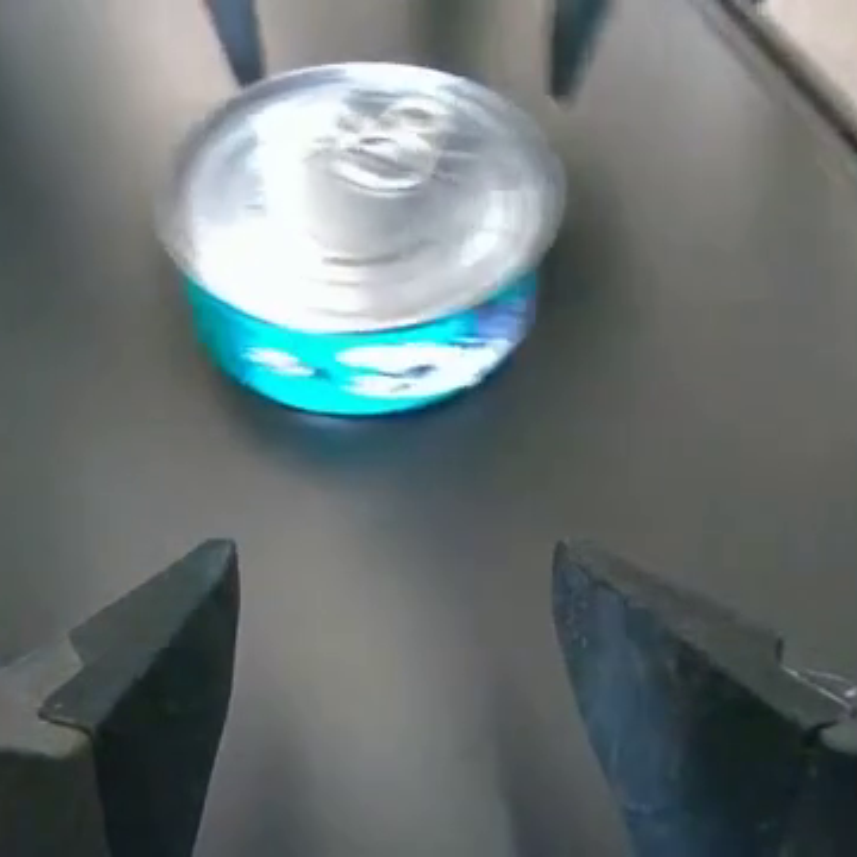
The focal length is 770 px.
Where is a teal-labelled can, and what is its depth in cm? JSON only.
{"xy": [370, 236], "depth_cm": 15.4}
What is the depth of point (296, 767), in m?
0.135
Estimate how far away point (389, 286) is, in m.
0.150
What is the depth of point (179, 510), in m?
0.163
